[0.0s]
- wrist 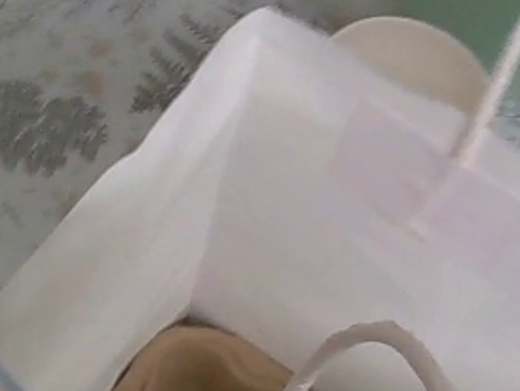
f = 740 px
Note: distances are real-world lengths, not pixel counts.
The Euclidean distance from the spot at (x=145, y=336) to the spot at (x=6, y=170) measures 0.179 meters.
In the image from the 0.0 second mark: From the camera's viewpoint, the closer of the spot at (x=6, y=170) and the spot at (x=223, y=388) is the spot at (x=223, y=388).
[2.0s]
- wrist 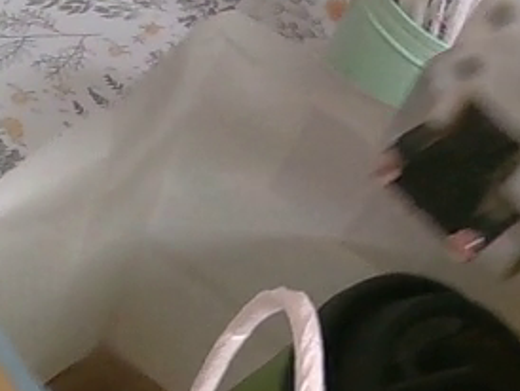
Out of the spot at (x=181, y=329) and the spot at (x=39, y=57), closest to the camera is the spot at (x=181, y=329).
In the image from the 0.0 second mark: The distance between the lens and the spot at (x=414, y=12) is 0.487 meters.
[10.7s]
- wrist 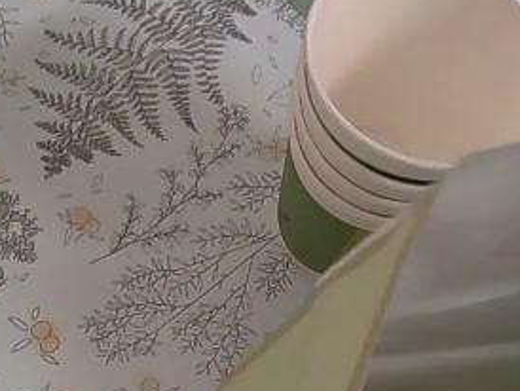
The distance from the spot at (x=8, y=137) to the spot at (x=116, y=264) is 0.090 meters.
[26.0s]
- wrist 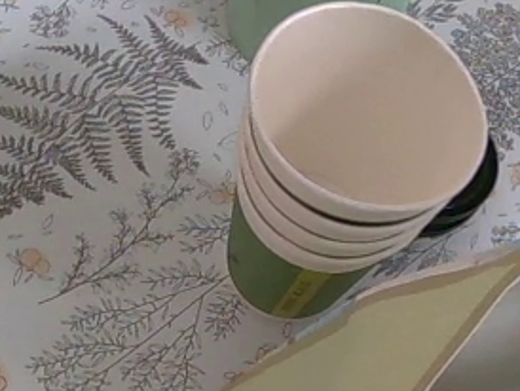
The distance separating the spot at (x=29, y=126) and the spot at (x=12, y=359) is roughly 0.133 meters.
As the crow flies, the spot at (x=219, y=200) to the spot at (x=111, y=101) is 0.086 meters.
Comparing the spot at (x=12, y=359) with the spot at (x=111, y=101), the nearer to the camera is the spot at (x=12, y=359).
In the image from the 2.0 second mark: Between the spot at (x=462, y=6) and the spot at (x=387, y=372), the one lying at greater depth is the spot at (x=462, y=6).
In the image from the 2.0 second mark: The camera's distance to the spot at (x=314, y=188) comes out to 0.259 meters.
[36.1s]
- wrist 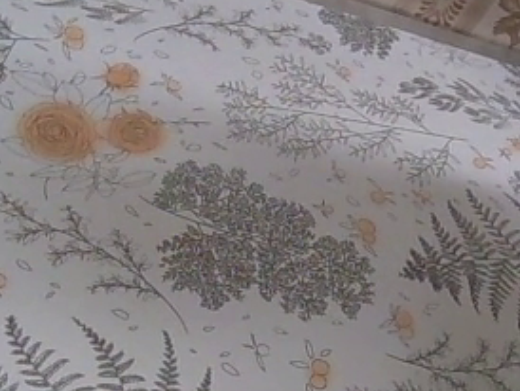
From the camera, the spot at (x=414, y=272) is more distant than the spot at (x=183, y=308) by 0.056 meters.
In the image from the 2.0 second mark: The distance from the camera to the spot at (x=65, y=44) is 0.567 meters.
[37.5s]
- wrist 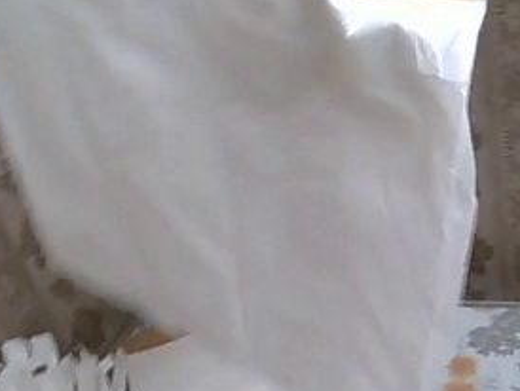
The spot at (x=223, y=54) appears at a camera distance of 0.210 meters.
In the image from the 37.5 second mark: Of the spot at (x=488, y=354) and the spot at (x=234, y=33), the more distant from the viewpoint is the spot at (x=488, y=354).
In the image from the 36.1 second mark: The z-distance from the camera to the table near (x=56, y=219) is 0.378 meters.
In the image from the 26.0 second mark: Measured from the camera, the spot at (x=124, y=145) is 0.424 meters away.
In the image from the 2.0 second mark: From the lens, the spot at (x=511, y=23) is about 0.130 meters away.
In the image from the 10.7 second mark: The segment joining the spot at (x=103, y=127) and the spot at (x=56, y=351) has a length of 0.124 meters.
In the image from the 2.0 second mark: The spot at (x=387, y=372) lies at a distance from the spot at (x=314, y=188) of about 0.096 meters.
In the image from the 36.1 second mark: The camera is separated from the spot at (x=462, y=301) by 0.427 meters.
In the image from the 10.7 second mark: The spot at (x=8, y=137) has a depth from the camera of 0.397 meters.
